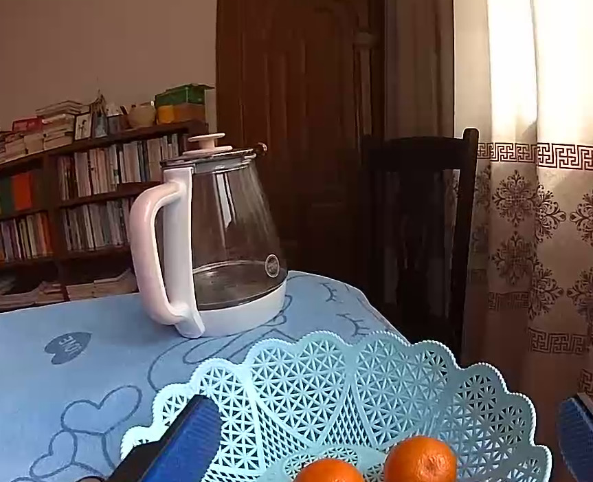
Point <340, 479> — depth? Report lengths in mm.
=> 176 millimeters.
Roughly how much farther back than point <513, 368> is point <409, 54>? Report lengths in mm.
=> 535 millimeters.
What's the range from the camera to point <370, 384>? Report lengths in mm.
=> 270 millimeters.
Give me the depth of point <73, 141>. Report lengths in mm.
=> 1833 millimeters.
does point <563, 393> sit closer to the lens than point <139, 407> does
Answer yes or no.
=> No.
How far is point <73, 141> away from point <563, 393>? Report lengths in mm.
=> 2169 millimeters.
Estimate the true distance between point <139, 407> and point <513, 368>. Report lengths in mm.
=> 987 millimeters.
